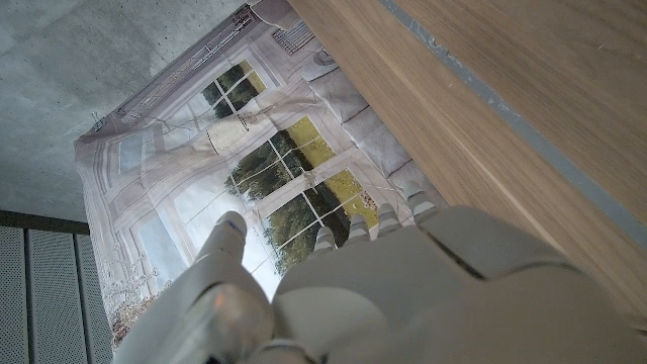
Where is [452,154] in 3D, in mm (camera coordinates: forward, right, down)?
(396, 235, -54)

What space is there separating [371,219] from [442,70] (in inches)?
10.99

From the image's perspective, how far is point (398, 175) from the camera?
533mm

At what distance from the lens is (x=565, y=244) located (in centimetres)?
28.5

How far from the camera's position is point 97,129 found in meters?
0.841

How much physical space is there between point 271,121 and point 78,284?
1384mm

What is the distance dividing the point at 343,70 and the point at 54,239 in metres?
1.640

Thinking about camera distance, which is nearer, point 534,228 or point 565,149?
point 565,149

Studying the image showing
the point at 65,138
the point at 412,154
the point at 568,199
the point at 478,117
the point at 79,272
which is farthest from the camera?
the point at 79,272

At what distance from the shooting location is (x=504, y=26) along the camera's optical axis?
220 mm

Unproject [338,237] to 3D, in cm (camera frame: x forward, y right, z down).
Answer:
(46.9, 4.0, 9.4)

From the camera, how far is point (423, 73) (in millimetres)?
359

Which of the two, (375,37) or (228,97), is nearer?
(375,37)

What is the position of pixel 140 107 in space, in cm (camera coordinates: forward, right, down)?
(83.8, -66.6, -27.4)

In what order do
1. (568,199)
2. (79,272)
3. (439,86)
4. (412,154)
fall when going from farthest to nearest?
(79,272), (412,154), (439,86), (568,199)

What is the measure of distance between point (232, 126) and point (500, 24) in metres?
0.627

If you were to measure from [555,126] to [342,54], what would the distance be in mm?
488

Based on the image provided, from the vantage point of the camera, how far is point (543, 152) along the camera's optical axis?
251 mm

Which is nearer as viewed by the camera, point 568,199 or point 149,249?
point 568,199

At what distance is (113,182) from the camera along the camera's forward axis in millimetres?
653

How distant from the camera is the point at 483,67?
10.30 inches

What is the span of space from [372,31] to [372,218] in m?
0.337

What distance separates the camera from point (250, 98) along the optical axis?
2.383 feet
